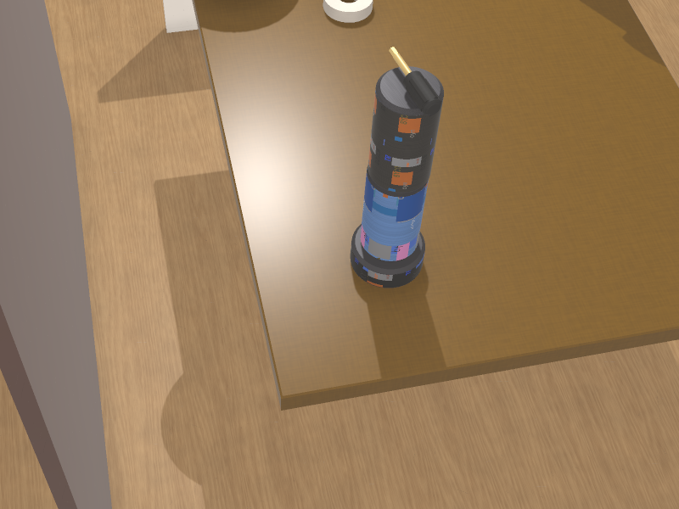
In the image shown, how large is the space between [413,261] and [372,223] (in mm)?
78

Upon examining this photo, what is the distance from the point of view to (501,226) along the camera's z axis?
127.9cm

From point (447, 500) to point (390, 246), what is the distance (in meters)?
0.700

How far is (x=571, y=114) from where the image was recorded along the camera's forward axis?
139.9 cm

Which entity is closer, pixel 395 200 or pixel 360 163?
pixel 395 200

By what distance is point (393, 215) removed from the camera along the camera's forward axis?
3.693 ft

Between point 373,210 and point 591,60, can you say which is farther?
point 591,60

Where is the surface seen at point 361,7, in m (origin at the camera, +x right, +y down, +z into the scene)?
(0.030, -0.345, 1.480)

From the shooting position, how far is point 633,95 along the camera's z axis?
1.425 m

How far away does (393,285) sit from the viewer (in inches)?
47.61

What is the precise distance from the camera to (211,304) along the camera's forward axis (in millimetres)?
1935

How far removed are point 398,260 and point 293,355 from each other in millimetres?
160

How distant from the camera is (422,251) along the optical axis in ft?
3.967

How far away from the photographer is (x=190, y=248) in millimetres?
2008

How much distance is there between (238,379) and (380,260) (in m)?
0.719

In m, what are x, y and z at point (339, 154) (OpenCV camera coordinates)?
(-0.001, -0.126, 1.338)

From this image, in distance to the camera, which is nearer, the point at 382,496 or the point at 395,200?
the point at 395,200
